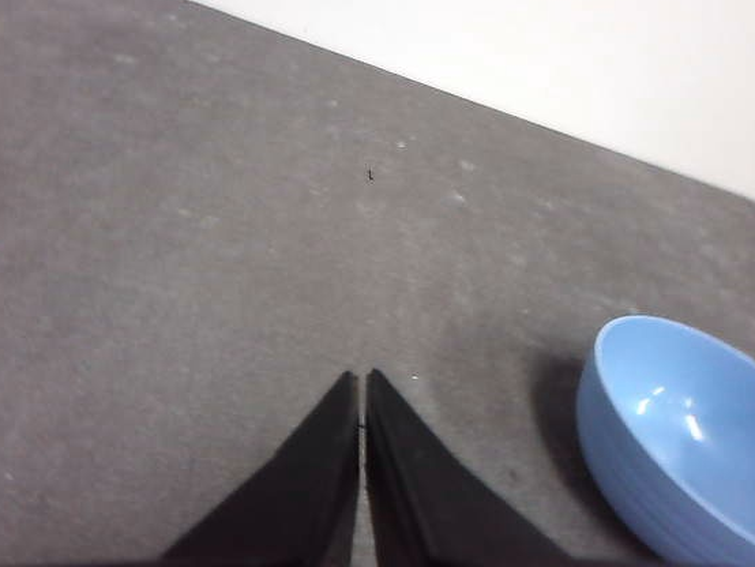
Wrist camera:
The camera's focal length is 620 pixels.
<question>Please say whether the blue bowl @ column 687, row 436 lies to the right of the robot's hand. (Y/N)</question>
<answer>Y</answer>
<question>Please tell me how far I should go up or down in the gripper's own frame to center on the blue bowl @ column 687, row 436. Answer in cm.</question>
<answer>down: 14.2 centimeters</answer>
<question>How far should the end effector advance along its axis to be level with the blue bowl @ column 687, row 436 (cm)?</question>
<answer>16.7 centimeters</answer>
